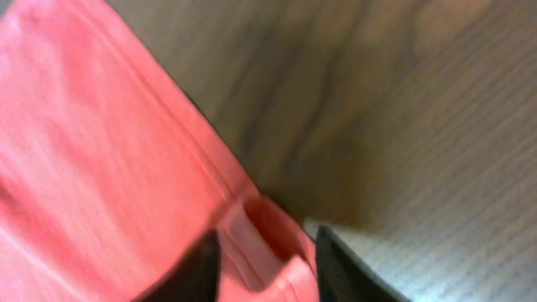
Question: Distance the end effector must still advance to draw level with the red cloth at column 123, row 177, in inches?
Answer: 3

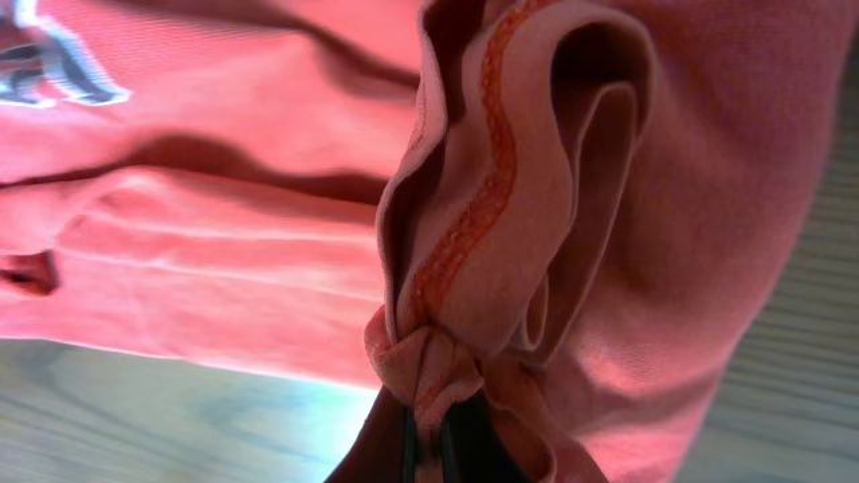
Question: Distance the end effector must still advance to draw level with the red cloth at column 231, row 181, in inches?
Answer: 3

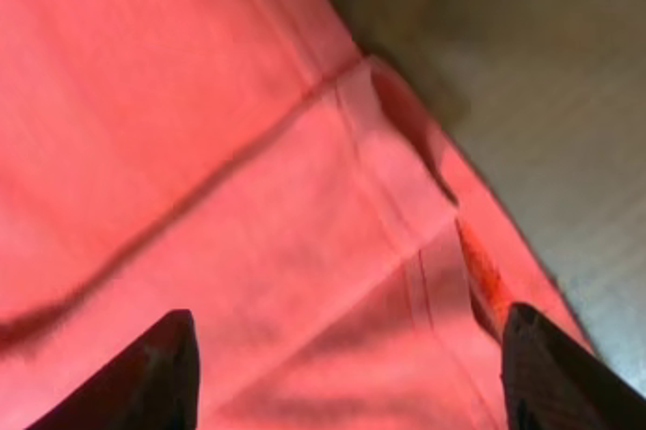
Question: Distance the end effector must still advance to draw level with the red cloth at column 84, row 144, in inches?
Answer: 4

